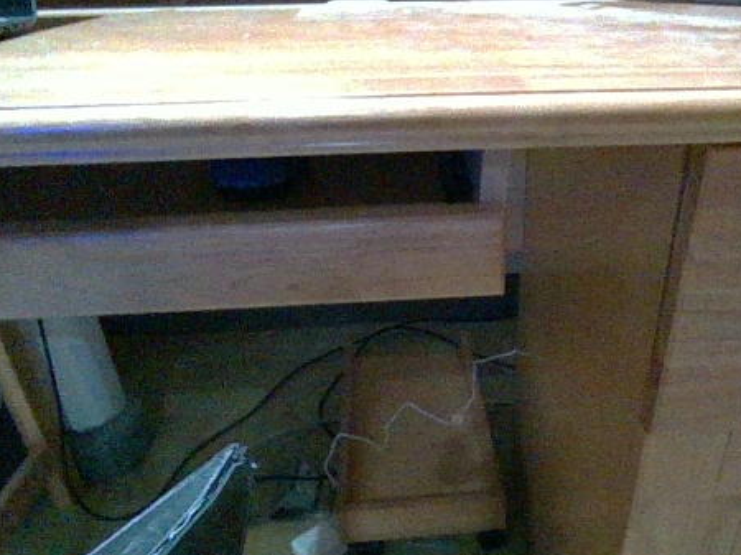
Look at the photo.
Robot, how far are your fingertips from the pull-out tray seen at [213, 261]? Give it in cm. 27.6cm.
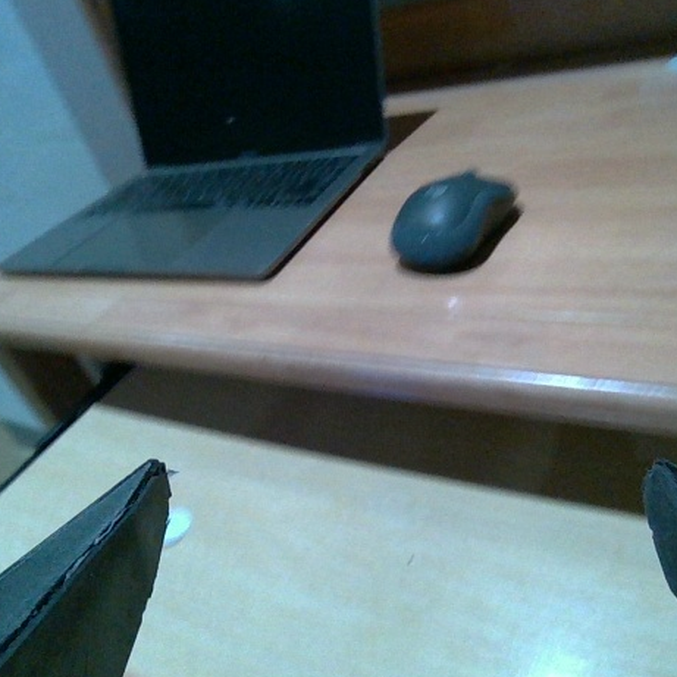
Robot, how far are your fingertips from the mouse? Give it in cm. 22.7cm.
